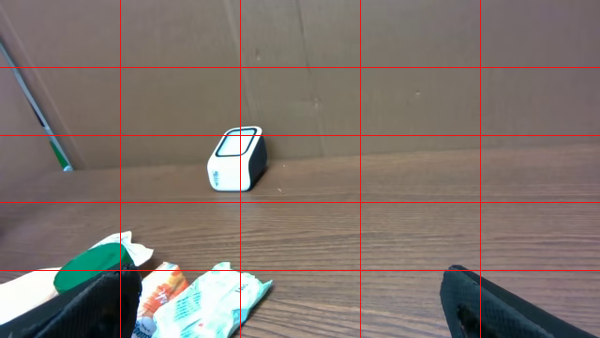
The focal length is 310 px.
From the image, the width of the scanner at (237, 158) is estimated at twelve centimetres.
